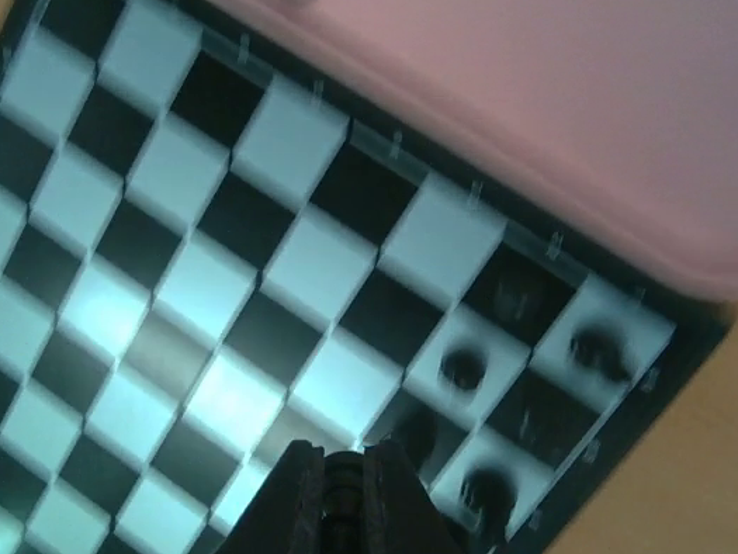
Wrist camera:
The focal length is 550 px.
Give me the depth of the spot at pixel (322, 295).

about 20.1 centimetres

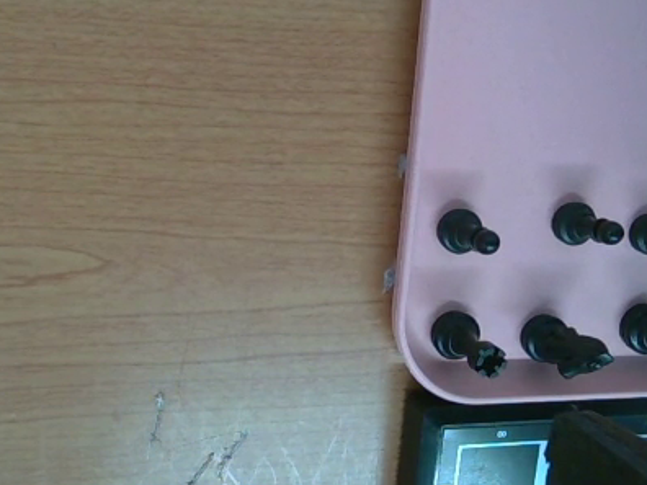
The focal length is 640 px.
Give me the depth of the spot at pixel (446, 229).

about 22.5 centimetres

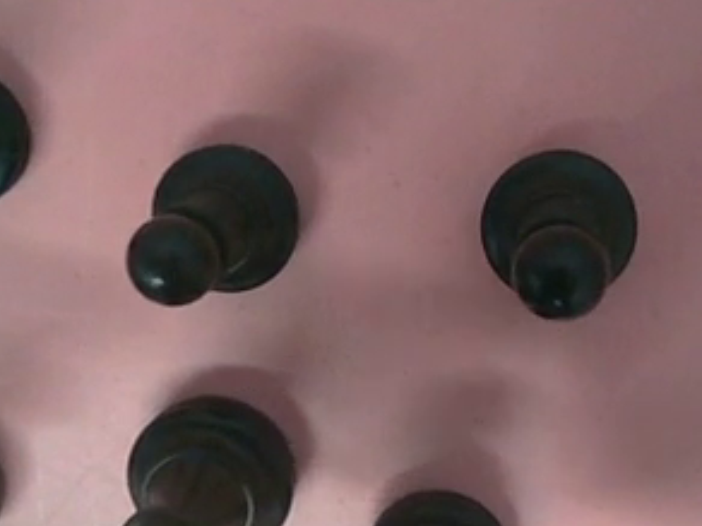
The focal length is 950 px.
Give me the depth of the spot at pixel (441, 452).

about 10.9 centimetres

